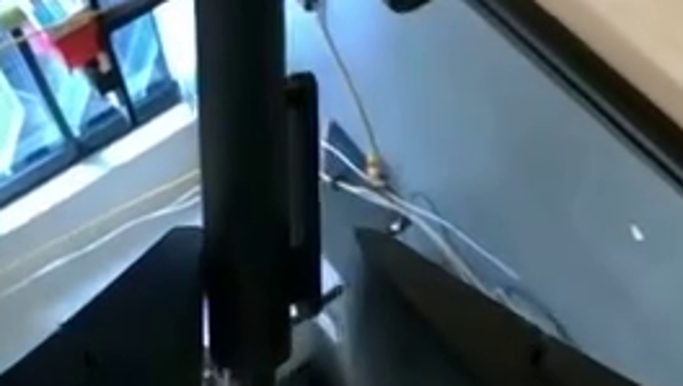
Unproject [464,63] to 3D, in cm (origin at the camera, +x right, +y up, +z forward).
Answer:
(35.0, 38.6, 253.8)

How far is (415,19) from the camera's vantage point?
2624 mm

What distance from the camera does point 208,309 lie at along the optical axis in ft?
0.338

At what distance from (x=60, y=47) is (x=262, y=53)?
2598 mm

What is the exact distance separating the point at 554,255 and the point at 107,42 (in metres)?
1.556

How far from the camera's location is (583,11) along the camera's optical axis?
0.506 meters

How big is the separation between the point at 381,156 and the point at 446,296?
3.429 m

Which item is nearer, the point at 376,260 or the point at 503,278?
the point at 376,260

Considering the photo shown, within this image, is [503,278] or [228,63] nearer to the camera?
[228,63]

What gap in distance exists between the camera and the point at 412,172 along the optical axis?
330.4cm

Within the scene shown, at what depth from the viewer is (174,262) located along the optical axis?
0.293 feet

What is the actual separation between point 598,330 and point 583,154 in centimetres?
74.3

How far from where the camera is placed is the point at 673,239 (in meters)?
2.211

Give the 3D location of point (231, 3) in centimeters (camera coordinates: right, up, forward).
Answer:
(-1.3, 2.2, 9.4)

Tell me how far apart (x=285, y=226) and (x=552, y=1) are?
45.5 cm

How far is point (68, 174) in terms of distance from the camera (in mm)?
4878

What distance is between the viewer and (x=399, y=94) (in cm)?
303.9

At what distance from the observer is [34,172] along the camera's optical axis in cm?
465.7

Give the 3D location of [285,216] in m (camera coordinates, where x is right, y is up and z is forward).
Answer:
(-0.007, -0.003, 0.103)

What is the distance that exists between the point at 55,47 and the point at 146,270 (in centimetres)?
259.9
